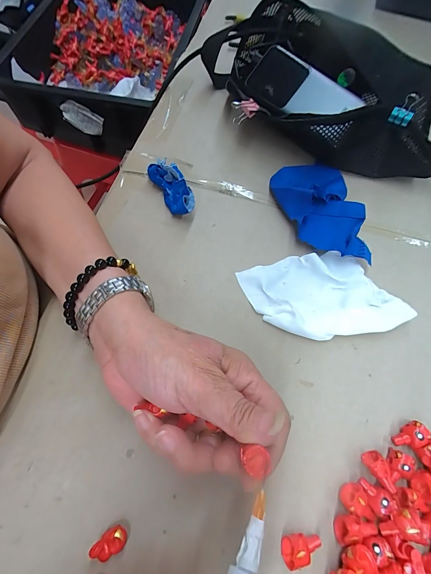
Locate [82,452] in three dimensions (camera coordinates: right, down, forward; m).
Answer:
(-0.095, 0.118, 0.208)

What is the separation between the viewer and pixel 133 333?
172mm

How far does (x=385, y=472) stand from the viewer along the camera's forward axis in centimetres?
20.3

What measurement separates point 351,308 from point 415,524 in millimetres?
147

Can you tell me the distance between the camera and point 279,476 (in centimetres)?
20.8

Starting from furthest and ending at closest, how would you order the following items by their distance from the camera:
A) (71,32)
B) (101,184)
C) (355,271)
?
(71,32) → (101,184) → (355,271)

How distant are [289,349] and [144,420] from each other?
12.8 centimetres

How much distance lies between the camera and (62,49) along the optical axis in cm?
58.0

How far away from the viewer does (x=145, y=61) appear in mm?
572

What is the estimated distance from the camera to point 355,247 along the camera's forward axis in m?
0.261

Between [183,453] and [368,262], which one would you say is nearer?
[183,453]

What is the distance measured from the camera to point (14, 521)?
0.190m

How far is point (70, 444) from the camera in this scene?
0.688 ft

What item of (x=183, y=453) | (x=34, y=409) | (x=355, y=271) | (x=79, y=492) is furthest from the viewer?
(x=355, y=271)

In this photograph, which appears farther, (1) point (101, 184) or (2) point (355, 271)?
(1) point (101, 184)

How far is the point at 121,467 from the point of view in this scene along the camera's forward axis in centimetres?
20.6

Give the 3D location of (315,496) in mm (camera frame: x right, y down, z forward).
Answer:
(70, 148, 206)

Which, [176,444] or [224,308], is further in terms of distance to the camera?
[224,308]

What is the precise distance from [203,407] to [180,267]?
14.0cm

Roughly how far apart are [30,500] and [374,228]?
0.369 metres

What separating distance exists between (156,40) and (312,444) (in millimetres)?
800

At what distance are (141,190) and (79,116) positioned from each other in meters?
0.314

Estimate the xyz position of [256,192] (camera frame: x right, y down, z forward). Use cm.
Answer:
(4.4, -10.0, 31.0)
